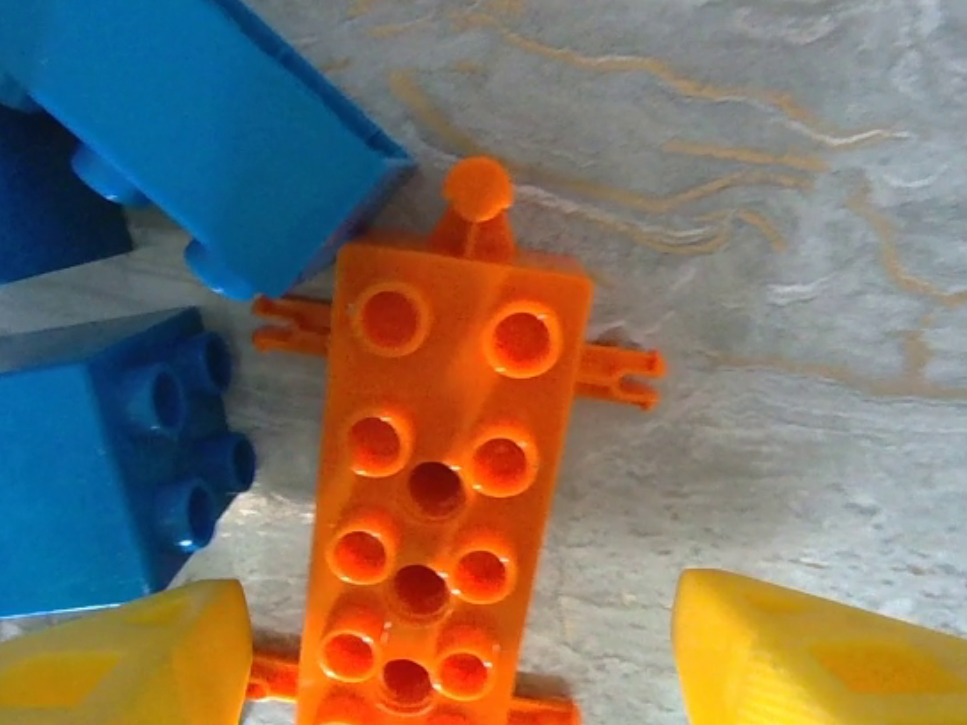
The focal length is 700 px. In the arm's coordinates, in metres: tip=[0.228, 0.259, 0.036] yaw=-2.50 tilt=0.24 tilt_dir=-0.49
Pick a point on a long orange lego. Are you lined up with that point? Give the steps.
Long orange lego: pixel (445, 509)
Going straight down, the gripper lands at: (463, 602)
Gap right in the image ~ -0.002 m
Gap up in the image ~ 0.014 m
Image right, in the arm's axes = (cos(yaw), sin(yaw)) = (cos(-2.50), sin(-2.50)) = (-0.801, -0.598)
Image up, in the arm's axes = (-sin(yaw), cos(yaw)) = (0.598, -0.801)
Move = gap right * image right + gap up * image up = -0.002 * (-0.801, -0.598) + 0.014 * (0.598, -0.801) = (0.010, -0.010) m
Target = tip + move = (0.228, 0.259) + (0.010, -0.010) = (0.238, 0.249) m
Distance to move = sqrt(0.010**2 + (-0.010)**2) = 0.014 m
Lined up (within 0.02 m)? 0.014 < 0.02, so yes
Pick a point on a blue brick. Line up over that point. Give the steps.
Blue brick: pixel (25, 473)
Going straight down, the gripper lands at: (463, 602)
Gap right in the image ~ -0.051 m
Gap up in the image ~ 0.024 m
Image right, in the arm's axes = (cos(yaw), sin(yaw)) = (cos(-2.50), sin(-2.50)) = (-0.801, -0.598)
Image up, in the arm's axes = (-sin(yaw), cos(yaw)) = (0.598, -0.801)
Move = gap right * image right + gap up * image up = -0.051 * (-0.801, -0.598) + 0.024 * (0.598, -0.801) = (0.055, 0.011) m
Target = tip + move = (0.228, 0.259) + (0.055, 0.011) = (0.283, 0.270) m
Distance to move = sqrt(0.055**2 + 0.011**2) = 0.056 m
Lined up already (within 0.02 m)? 0.056 >= 0.02, so no
